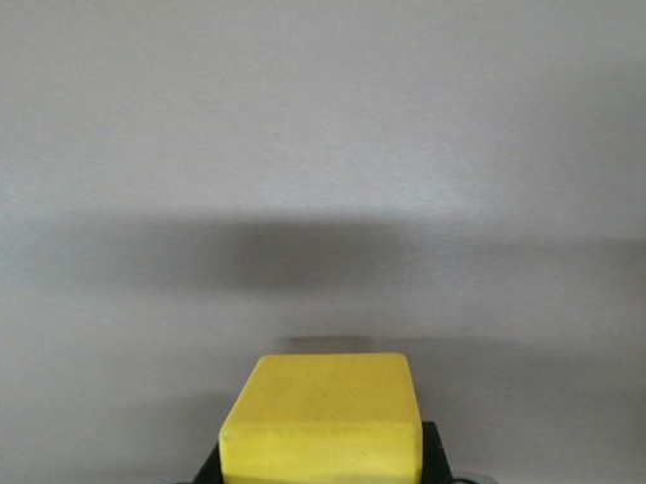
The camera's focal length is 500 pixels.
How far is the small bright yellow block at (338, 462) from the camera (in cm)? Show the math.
Real span ≈ 4.9 cm
Edge pixels: (222, 462), (421, 462)
Span in pixels = 421 - 222 = 199 px
Distance = focal length · real span / span in pixels = 500 · 4.9 / 199 = 12.3 cm
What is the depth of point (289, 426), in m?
0.121
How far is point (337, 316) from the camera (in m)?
0.199
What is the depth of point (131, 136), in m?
0.195
